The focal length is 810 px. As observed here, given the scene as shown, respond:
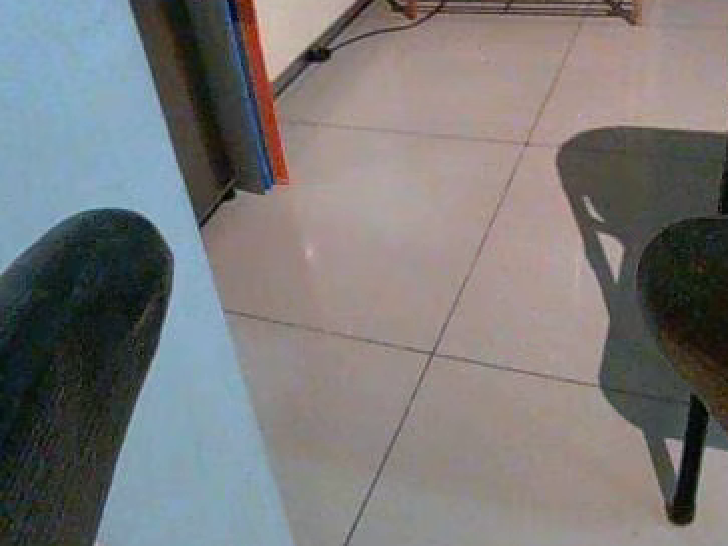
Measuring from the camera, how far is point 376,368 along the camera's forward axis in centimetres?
102.2

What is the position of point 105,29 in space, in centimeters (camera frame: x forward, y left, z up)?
(34.9, 11.4, 10.7)

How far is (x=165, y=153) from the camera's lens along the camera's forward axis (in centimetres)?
40.6

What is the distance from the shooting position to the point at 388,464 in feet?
3.048

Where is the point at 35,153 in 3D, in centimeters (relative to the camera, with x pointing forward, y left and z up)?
(32.1, 13.2, 4.8)

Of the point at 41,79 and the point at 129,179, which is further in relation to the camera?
the point at 129,179

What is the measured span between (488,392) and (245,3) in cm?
63.1

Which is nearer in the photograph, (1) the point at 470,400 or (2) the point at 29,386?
(2) the point at 29,386

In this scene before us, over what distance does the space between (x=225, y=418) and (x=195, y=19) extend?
79.8 cm

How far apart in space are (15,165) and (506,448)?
71.6cm

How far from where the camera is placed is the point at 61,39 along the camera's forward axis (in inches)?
12.79

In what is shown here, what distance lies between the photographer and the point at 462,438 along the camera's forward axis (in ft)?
3.077

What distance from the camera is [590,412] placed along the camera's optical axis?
0.939 m

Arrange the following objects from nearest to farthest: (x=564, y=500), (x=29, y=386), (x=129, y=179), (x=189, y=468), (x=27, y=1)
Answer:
(x=29, y=386), (x=27, y=1), (x=129, y=179), (x=189, y=468), (x=564, y=500)

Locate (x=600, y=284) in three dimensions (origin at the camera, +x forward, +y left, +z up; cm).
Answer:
(107.0, -30.8, -1.4)

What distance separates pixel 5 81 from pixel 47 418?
0.888 feet

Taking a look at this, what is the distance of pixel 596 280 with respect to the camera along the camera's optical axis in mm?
1077

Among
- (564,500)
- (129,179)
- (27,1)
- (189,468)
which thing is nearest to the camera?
(27,1)

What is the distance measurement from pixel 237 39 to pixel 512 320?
555 millimetres

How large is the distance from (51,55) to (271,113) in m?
0.949

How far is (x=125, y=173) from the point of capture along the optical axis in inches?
14.85

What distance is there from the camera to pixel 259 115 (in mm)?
1246

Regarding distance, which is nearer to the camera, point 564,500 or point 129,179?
point 129,179
